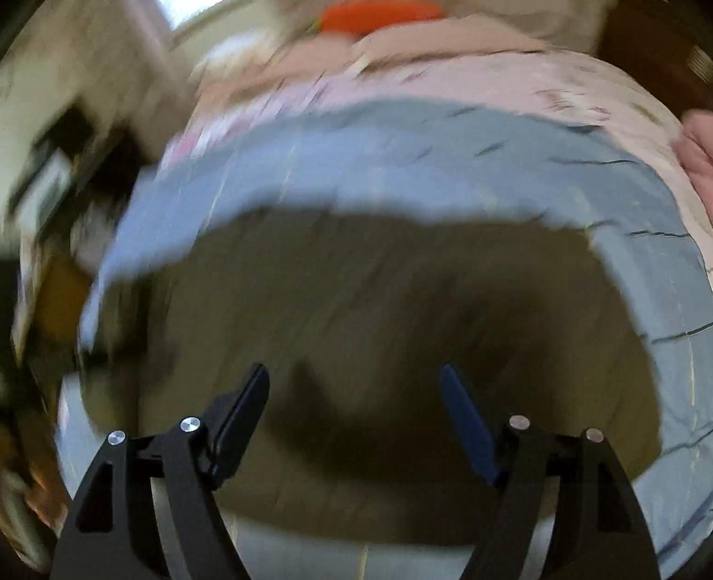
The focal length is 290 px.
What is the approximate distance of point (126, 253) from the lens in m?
0.534

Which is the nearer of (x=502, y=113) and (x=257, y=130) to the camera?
(x=502, y=113)

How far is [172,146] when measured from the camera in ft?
2.605

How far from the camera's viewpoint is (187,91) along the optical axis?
3.351 ft

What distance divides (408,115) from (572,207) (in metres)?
0.354

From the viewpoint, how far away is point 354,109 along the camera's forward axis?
20.74 inches

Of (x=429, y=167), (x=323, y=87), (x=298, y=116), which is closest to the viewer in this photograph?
(x=429, y=167)

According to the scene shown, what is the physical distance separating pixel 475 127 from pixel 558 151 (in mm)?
158

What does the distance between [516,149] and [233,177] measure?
543mm

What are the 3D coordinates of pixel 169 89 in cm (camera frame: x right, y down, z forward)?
(-96.0, -103.3, 94.4)

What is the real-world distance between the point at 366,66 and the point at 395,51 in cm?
10.8

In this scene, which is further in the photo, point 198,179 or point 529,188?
point 198,179

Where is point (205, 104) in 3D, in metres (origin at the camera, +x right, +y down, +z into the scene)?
(-0.594, -0.732, 0.827)

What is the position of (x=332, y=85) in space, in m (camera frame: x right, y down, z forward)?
(-0.069, -0.591, 0.669)

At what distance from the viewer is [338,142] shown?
495 millimetres

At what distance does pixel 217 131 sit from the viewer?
70.5 centimetres

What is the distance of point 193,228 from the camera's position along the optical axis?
47.7cm

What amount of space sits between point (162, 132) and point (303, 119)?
1.249 m

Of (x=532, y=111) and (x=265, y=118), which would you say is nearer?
(x=532, y=111)

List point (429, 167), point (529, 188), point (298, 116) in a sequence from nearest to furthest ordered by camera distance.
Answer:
point (529, 188) → point (429, 167) → point (298, 116)

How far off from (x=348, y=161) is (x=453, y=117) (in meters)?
0.228

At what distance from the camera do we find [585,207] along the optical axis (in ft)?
0.980

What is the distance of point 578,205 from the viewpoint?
0.303m
